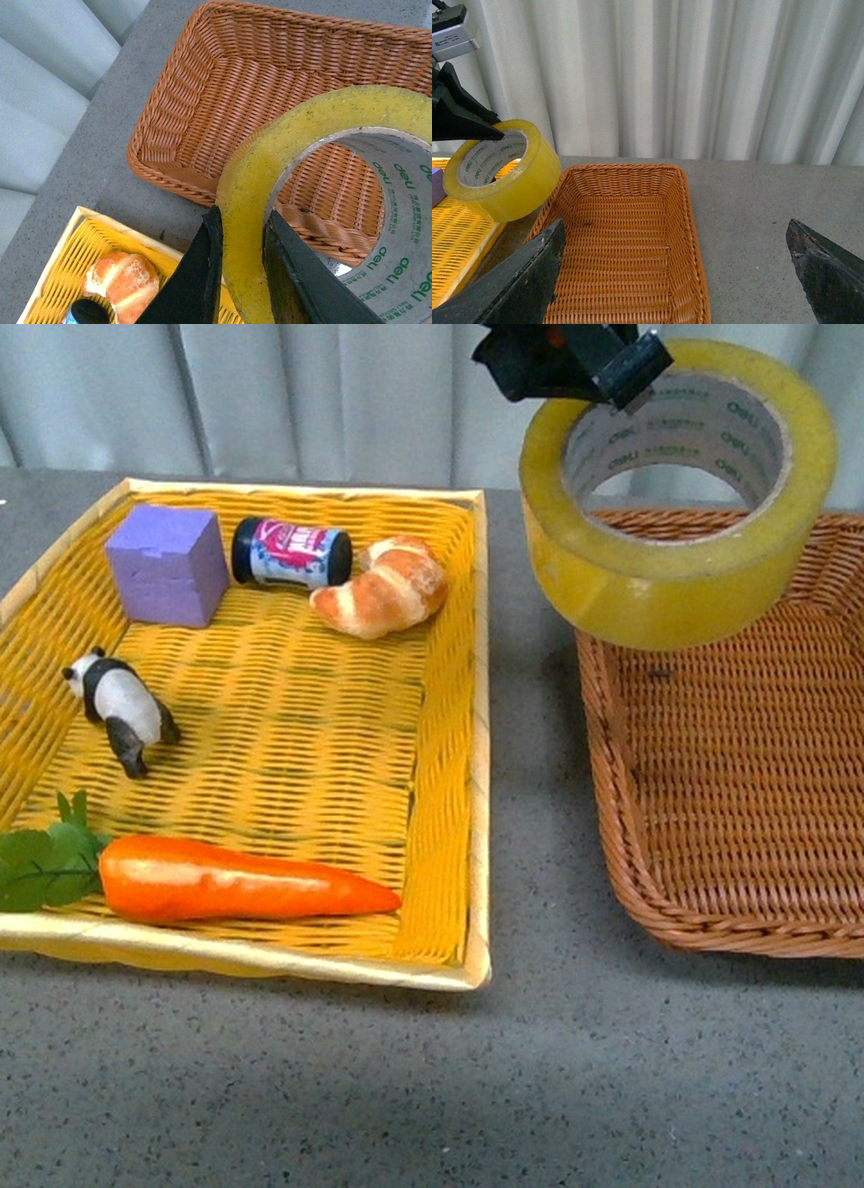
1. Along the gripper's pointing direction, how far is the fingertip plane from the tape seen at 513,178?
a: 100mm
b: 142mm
b
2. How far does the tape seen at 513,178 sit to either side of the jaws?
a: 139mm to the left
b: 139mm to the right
a
